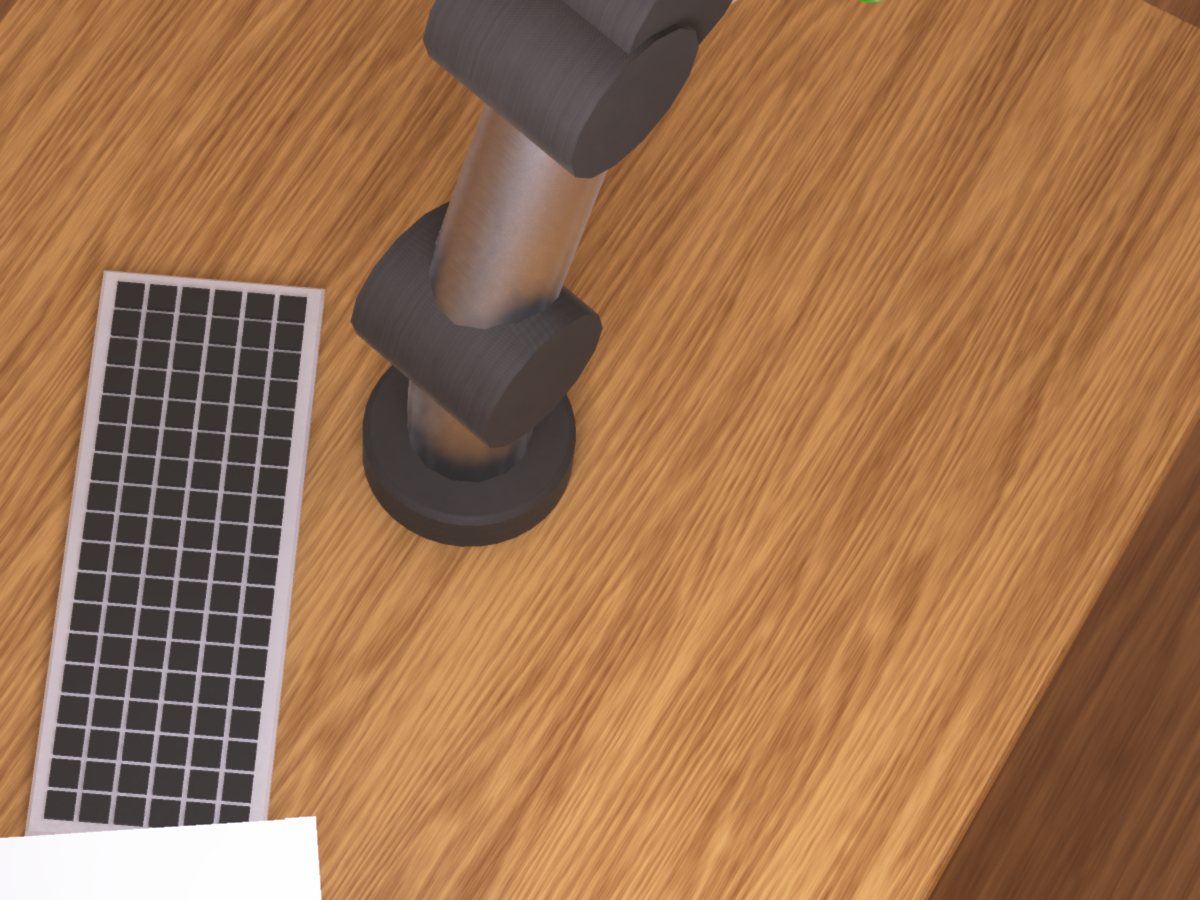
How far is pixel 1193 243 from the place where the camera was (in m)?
2.404

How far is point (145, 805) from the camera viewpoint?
2176 mm

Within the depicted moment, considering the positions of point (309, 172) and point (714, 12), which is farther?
point (309, 172)

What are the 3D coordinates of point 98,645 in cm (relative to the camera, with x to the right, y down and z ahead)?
(-28.0, 10.9, 222.0)

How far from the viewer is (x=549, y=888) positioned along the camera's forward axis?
2184mm

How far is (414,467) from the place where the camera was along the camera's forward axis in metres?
2.261

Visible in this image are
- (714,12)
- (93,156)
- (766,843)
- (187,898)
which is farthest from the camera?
(93,156)

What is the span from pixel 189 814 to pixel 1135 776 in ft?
3.542

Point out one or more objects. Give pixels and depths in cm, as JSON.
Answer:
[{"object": "keyboard", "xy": [178, 557], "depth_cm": 224.8}]

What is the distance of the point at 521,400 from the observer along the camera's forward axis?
7.046 ft

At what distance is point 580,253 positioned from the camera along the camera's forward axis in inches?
93.47

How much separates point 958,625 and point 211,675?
1.398ft

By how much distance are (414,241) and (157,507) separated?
24.1cm

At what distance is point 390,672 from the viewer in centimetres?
223.9

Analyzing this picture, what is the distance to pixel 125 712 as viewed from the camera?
220.2 centimetres

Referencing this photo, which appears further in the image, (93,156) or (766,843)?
(93,156)

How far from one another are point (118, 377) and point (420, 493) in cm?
19.3

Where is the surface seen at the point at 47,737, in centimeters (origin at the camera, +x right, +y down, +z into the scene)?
(-30.4, 15.8, 219.2)
